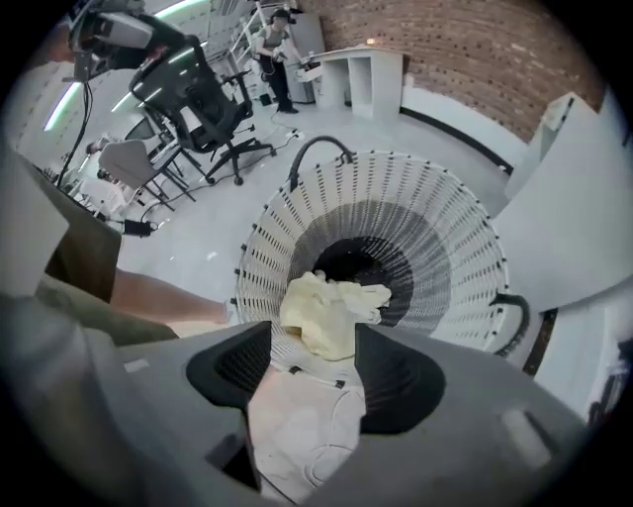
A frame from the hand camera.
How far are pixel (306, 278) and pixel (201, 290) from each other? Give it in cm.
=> 69.2 cm.
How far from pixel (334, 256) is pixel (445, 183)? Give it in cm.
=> 39.7 cm.
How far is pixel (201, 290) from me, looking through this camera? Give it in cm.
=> 67.2 cm.
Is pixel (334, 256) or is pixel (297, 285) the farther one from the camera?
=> Pixel (334, 256).
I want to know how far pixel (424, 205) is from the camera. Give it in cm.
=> 31.9 cm.
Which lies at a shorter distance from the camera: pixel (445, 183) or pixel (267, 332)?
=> Pixel (267, 332).
